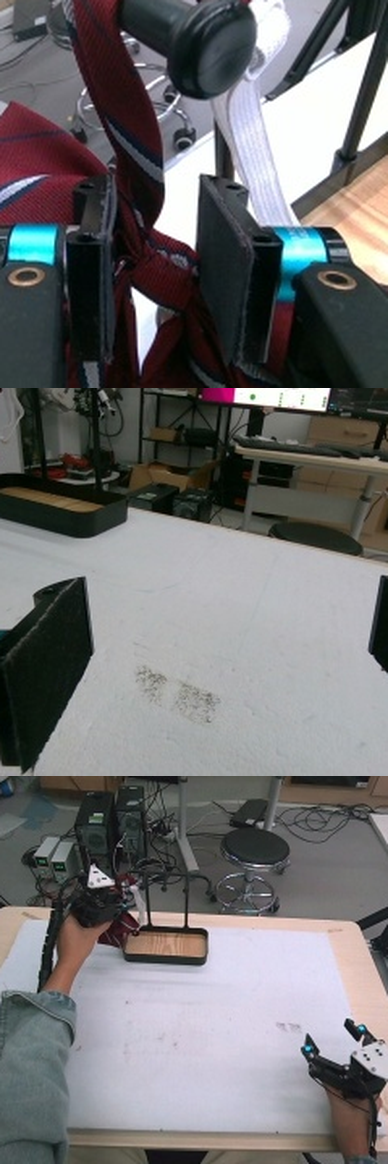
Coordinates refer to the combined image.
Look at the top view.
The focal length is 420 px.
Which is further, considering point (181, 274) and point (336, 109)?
point (336, 109)

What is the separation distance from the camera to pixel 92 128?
137.8cm

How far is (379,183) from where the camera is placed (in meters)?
0.267

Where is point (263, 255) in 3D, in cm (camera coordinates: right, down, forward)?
(1.1, 1.1, 7.7)

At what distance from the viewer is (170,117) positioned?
1388 mm

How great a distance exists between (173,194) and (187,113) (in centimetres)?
112.8

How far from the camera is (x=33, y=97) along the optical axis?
154.5 cm

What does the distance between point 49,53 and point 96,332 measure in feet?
6.208

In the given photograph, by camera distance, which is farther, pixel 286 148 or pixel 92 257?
pixel 286 148

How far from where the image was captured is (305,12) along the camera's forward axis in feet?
5.615

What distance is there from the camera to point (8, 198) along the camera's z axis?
0.108 meters

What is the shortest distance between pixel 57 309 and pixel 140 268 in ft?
0.153

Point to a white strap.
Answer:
(255, 124)

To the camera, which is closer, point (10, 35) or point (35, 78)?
point (35, 78)

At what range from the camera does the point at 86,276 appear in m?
0.073

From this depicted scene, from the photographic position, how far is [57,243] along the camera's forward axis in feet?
0.250

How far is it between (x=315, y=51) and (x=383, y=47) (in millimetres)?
1254

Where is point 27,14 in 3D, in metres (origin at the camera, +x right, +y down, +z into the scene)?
(-0.801, -0.874, 1.926)
